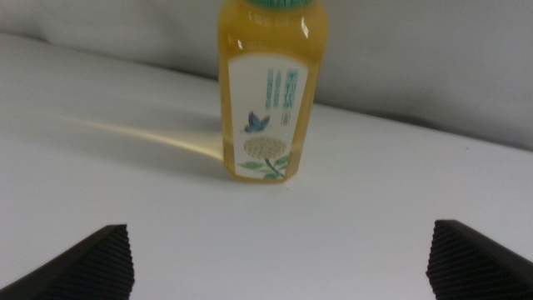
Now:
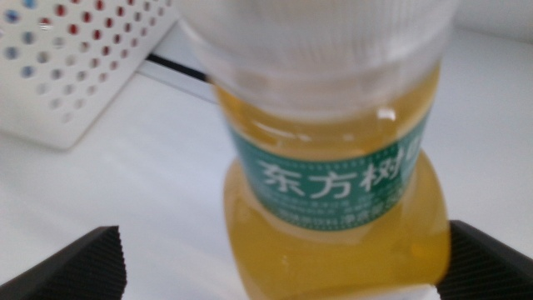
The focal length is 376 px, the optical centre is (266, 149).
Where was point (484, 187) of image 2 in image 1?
[65, 173]
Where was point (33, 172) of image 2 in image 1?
out of view
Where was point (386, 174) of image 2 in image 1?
out of view
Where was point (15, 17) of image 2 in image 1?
out of view
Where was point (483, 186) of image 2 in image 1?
[65, 172]
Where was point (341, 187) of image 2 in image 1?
out of view
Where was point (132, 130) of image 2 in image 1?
out of view
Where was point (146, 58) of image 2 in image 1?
out of view
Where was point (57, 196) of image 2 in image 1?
out of view
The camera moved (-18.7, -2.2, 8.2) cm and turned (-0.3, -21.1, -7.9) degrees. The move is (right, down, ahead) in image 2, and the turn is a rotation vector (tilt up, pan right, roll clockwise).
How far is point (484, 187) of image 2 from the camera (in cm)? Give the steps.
In image 1: (65, 173)
Lens distortion: small
Without the rotation = (65, 173) rotated by (0.3, 21.1, 7.9) degrees = (218, 153)
Shift in x = 218 - 484 = -266 px
Pixels from centre = 218 - 266 = -48 px
Depth = (focal length × move right - pixels from centre × move ahead) / shift = (376 × (-18.7) - (-48) × 8.2) / (-266) = (-7031.2 - (-393.6)) / (-266) = -6637.6 / (-266) = 25.0 cm
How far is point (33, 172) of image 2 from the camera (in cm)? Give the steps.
In image 1: out of view, so can't triangulate
Estimated depth ≈ 27.8 cm
